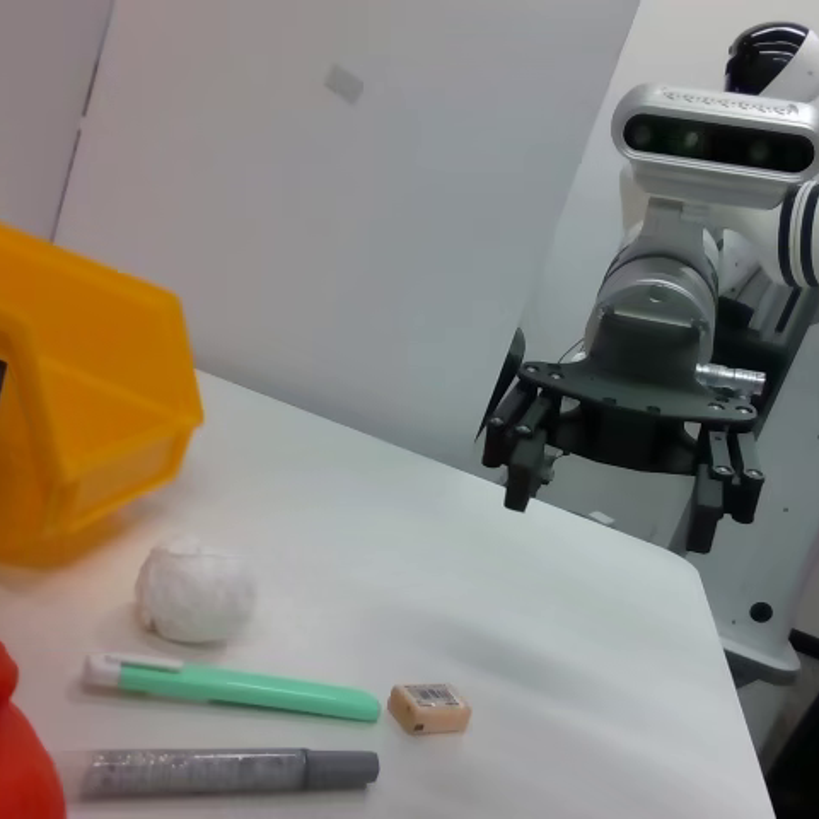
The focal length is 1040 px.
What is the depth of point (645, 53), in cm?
234.1
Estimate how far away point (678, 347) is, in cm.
44.0
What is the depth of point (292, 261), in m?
0.87
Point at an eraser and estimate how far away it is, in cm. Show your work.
Location: (427, 705)
Opposite edges: (388, 709), (470, 709)
Size in the image = 470 - 388 = 82 px
Actual size ≈ 3.8 cm
Distance from the camera = focal length × actual size / size in the image = 1040 × 3.8 / 82 = 48.2 cm
